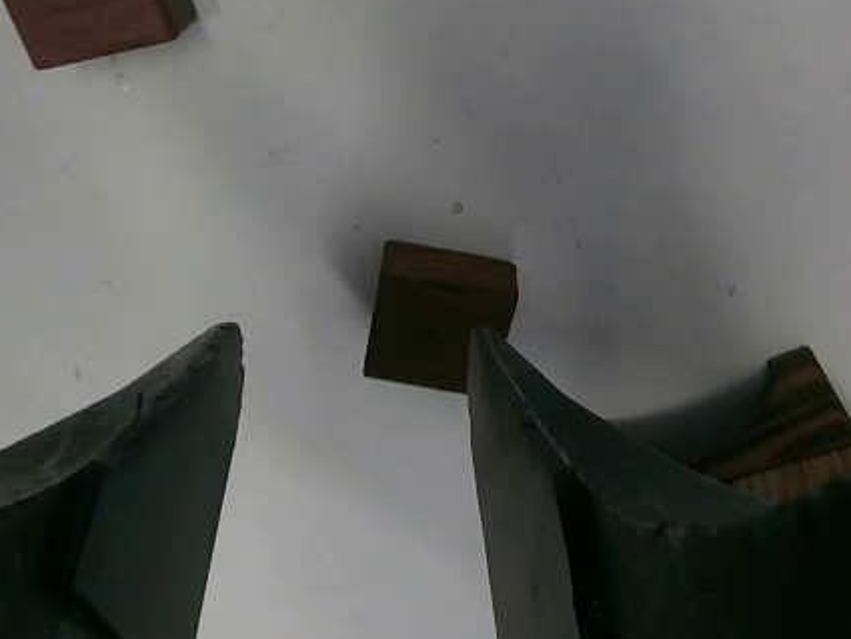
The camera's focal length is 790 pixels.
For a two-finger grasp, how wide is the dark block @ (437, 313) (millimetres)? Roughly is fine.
around 29 millimetres
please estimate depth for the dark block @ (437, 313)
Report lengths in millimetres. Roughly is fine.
around 169 millimetres
